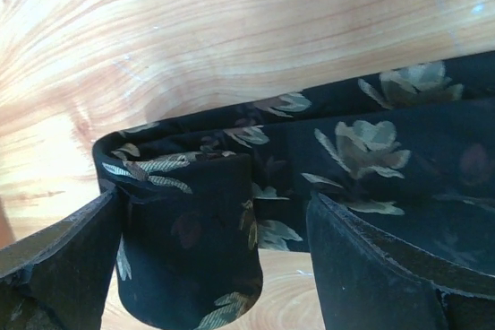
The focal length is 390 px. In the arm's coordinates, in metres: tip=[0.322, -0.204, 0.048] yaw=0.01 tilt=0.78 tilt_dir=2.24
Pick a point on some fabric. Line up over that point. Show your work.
Fabric: at (441, 146)
Going straight down, the gripper lands at: (214, 200)
Error right in the image ≈ 0.072 m
Error up in the image ≈ 0.027 m
Image right, in the arm's axes = (cos(yaw), sin(yaw)) = (cos(0.01), sin(0.01)) = (1.000, 0.010)
Image up, in the arm's axes = (-sin(yaw), cos(yaw)) = (-0.010, 1.000)
Move = error right × image right + error up × image up = 0.072 × (1.000, 0.010) + 0.027 × (-0.010, 1.000) = (0.072, 0.028) m
Target = tip + move = (0.322, -0.204) + (0.072, 0.028) = (0.394, -0.176) m
Distance to move = √(0.072² + 0.028²) = 0.077 m
Lined up to begin with (within 0.02 m)? 0.077 ≥ 0.02, so no
